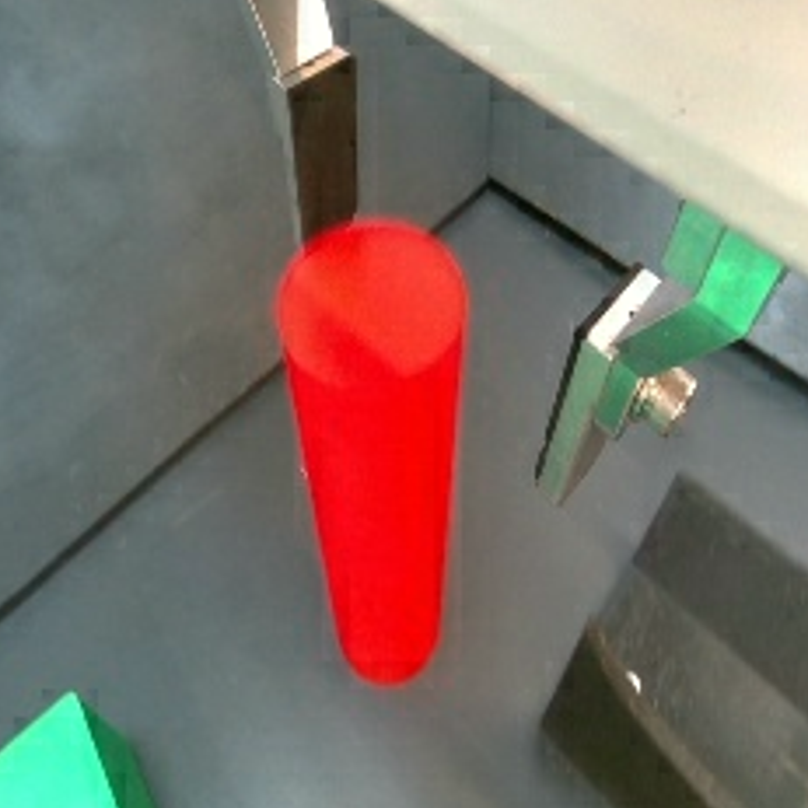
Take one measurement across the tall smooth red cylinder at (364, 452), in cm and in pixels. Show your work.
Actual span ≈ 4.3 cm
Edges: (302, 452), (452, 452)
Span in pixels = 452 - 302 = 150 px
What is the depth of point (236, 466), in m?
0.306
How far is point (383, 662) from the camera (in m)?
0.232
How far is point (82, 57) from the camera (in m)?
0.275
